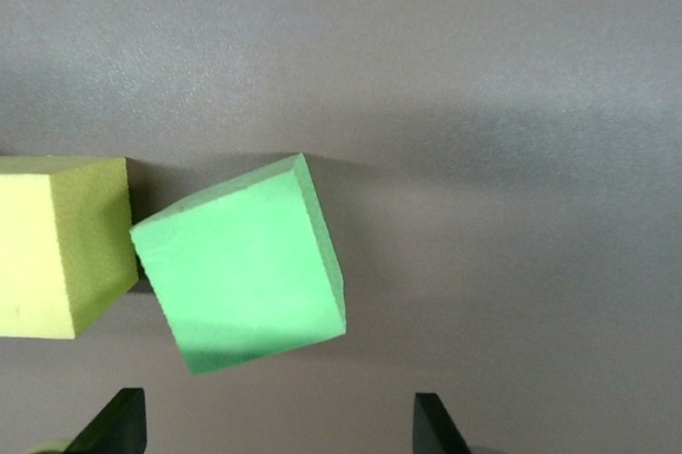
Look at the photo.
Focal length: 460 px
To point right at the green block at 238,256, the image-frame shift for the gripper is up.
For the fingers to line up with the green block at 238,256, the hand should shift 1.3 cm to the left.
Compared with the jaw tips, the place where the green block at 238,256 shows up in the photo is higher.
